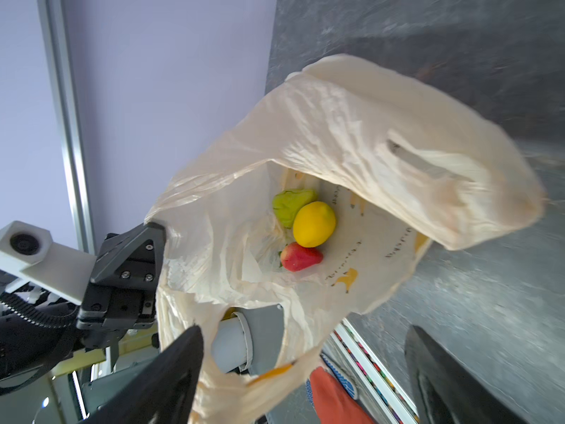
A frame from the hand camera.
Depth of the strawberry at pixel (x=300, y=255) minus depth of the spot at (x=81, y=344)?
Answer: approximately 11 centimeters
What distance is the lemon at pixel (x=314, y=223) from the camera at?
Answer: approximately 37 centimeters
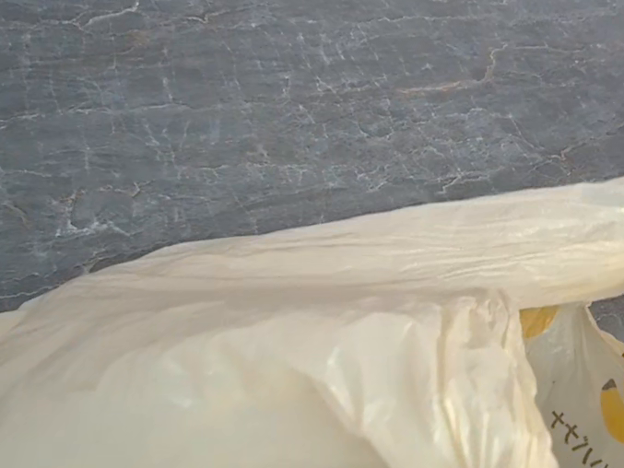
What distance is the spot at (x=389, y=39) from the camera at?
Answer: approximately 53 centimeters
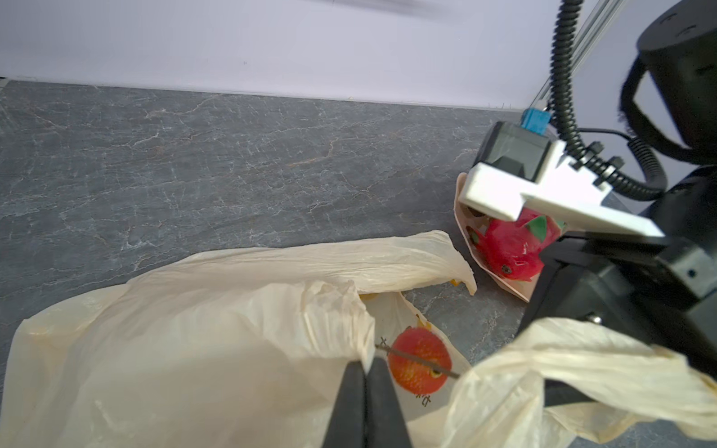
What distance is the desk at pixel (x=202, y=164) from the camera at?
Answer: approximately 45 centimeters
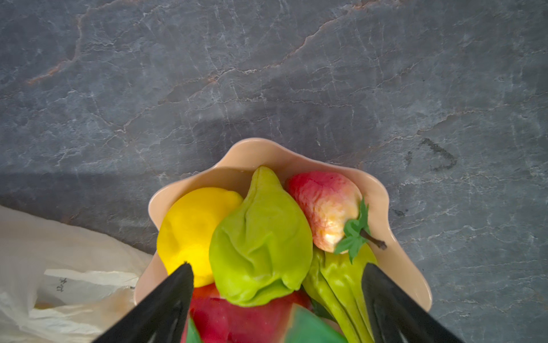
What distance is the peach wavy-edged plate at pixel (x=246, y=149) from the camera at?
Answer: approximately 15 centimeters
